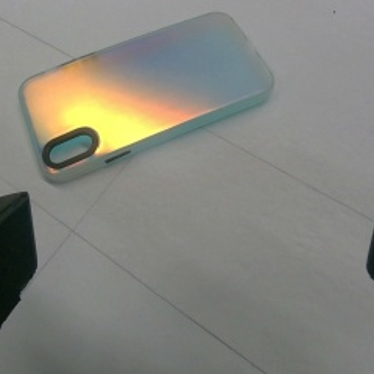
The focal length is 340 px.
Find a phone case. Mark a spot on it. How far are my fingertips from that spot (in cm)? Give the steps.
Where the fingertips would meet: at (196, 206), depth ≈ 11.2 cm
Phone case: at (147, 92), depth ≈ 20.9 cm
Ahead = object depth - fingertip depth = 20.9 - 11.2 = 9.7 cm
Right of the fingertips ≈ -2.2 cm
Down from the fingertips ≈ -6.4 cm
Distance = sqrt(ahead^2 + right^2 + down^2) = sqrt(9.7^2 + (-2.2)^2 + (-6.4)^2) = 11.8 cm
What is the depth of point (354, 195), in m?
0.181
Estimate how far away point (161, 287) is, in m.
0.171
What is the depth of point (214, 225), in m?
0.181
